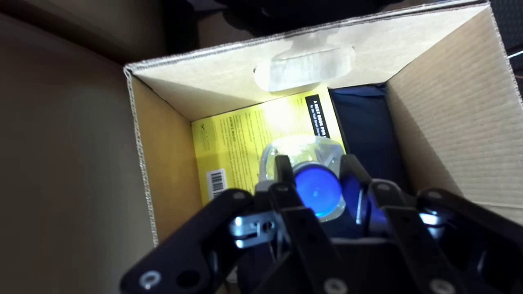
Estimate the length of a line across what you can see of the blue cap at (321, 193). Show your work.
Actual span ≈ 2.7 cm
Endpoints: (307, 166), (331, 212)
Apparent span = √((331 − 307)² + (212 − 166)²) = 52 px
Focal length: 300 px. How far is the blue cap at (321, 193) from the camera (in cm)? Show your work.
Distance = focal length × actual span / apparent span = 300 × 2.7 / 52 = 15.6 cm
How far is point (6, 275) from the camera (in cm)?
15.8
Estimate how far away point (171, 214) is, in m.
0.269
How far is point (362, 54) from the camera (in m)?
0.316
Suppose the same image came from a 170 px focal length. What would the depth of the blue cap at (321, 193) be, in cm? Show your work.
Distance = focal length × actual span / apparent span = 170 × 2.7 / 52 = 8.8 cm
